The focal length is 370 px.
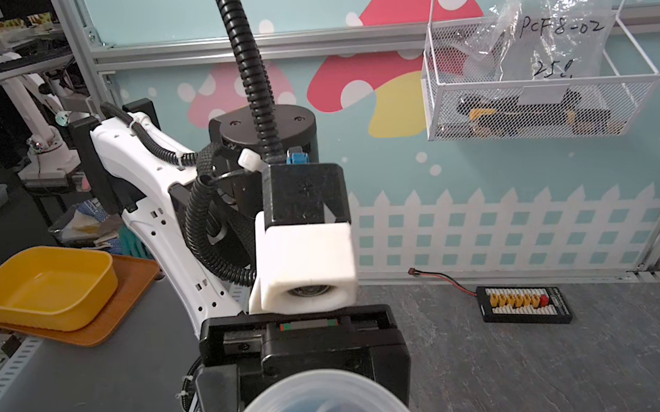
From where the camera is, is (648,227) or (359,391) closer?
(359,391)

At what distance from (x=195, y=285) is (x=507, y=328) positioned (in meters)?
0.525

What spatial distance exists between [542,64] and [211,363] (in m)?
0.565

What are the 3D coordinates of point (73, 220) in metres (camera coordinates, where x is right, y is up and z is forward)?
(-0.648, -0.037, 0.920)

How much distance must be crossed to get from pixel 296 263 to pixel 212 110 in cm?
61.4

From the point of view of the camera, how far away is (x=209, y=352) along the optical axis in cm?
17.6

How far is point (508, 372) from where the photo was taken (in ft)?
1.901

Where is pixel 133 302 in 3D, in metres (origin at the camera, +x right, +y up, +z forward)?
(-0.401, -0.185, 0.731)

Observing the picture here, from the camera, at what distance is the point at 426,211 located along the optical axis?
2.487 ft

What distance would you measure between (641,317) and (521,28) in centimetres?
50.3

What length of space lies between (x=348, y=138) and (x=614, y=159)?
472 mm

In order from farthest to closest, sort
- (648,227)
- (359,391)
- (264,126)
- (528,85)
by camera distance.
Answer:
1. (648,227)
2. (528,85)
3. (264,126)
4. (359,391)

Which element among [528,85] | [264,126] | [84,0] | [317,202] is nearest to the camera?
[317,202]

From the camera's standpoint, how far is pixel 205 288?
46.6 centimetres

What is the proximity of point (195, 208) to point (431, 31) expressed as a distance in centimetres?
47.7

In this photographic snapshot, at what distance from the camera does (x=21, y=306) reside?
73.0cm

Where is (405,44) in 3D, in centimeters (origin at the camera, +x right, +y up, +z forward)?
(11.0, 22.1, 58.6)

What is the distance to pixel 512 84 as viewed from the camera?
1.534ft

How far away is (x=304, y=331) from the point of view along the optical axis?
17.8 cm

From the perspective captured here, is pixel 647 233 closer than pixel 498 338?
No

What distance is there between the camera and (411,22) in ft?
1.931

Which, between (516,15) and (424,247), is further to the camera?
(424,247)

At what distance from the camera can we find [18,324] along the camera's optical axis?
0.679 m
